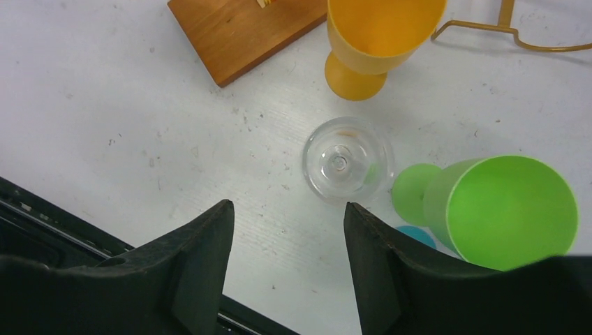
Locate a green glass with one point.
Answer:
(502, 209)

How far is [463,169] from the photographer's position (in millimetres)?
208

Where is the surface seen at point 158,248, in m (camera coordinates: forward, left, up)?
(0.084, 0.038, -0.023)

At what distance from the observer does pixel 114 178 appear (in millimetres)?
391

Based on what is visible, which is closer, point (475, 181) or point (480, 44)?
point (475, 181)

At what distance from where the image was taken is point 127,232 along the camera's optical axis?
39.0 centimetres

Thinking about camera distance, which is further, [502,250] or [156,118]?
[156,118]

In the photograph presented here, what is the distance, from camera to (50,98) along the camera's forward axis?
397 mm

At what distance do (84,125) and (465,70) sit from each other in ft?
1.590

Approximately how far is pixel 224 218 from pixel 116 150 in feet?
1.104

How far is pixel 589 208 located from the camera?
1.142ft

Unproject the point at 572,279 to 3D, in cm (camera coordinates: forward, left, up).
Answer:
(3.2, -3.0, -1.2)

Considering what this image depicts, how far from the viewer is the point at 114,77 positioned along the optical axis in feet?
1.280

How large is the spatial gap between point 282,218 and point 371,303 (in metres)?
0.283

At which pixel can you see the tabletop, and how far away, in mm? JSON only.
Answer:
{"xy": [105, 105], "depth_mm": 391}

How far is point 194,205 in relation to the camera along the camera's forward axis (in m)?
0.383

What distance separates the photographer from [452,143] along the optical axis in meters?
0.360

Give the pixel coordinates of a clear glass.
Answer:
[347, 167]

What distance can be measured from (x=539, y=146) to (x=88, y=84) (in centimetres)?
56.7

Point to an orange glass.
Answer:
[377, 35]

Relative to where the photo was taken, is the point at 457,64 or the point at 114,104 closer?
the point at 457,64
